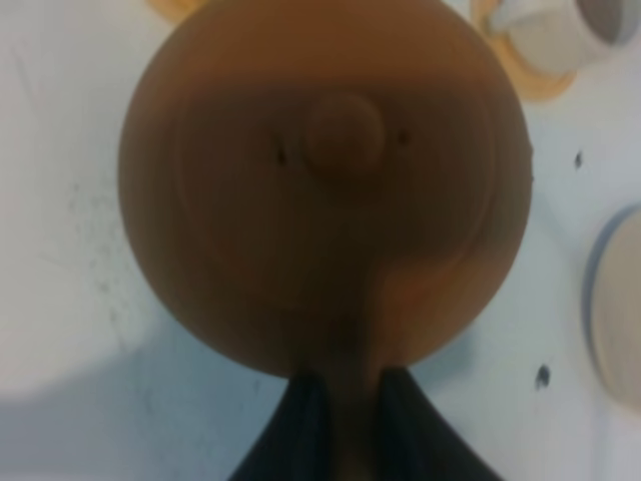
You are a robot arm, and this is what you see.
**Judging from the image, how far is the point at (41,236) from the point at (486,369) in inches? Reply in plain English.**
About 7.6 in.

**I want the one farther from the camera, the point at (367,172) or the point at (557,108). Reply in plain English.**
The point at (557,108) is further away.

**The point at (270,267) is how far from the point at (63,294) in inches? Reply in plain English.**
Around 3.8 in.

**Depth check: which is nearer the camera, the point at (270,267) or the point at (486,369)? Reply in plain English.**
The point at (270,267).

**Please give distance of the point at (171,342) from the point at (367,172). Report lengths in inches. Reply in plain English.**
Best guess: 4.3 in.

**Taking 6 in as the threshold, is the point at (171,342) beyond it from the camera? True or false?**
true

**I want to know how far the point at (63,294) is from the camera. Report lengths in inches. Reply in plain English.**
Roughly 7.4 in from the viewpoint.

